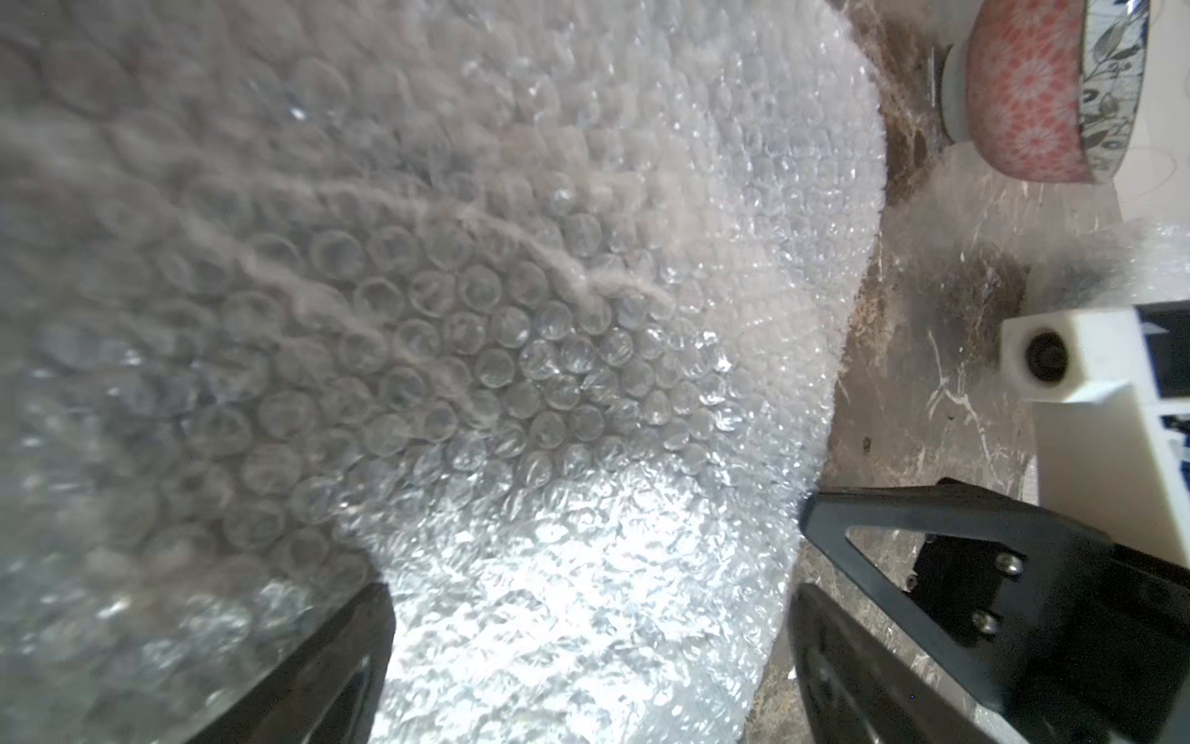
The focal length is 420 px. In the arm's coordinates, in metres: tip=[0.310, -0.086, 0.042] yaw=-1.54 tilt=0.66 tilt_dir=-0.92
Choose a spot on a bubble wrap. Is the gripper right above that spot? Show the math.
Bubble wrap: pixel (431, 272)
Where the gripper would land: (530, 546)
Gap right in the image ≈ -0.025 m
Gap up in the image ≈ 0.072 m
Image right, in the arm's axes = (cos(yaw), sin(yaw)) = (cos(-1.54), sin(-1.54)) = (0.031, -1.000)
Image up, in the arm's axes = (-sin(yaw), cos(yaw)) = (1.000, 0.031)
Move = gap right × image right + gap up × image up = -0.025 × (0.031, -1.000) + 0.072 × (1.000, 0.031) = (0.071, 0.027) m
Target = tip + move = (0.310, -0.086) + (0.071, 0.027) = (0.381, -0.059) m
Distance to move = √(0.071² + 0.027²) = 0.076 m
Lined up (within 0.02 m)? 0.076 ≥ 0.02, so no
